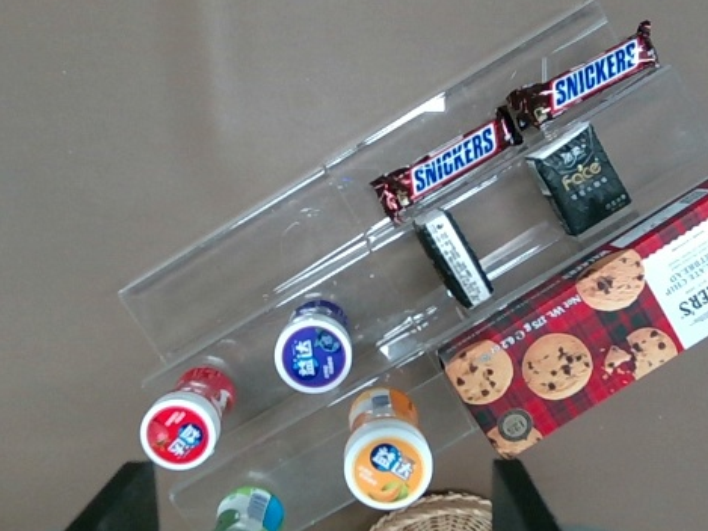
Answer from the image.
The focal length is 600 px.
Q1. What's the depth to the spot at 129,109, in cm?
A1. 56.5 cm.

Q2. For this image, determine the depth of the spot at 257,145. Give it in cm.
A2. 57.0 cm.

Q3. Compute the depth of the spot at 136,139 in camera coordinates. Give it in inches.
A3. 22.4 in.

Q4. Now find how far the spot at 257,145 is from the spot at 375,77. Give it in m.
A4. 0.128 m.

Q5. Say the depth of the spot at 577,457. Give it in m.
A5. 0.609 m.

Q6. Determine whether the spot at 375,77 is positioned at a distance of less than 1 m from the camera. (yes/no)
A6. Yes.

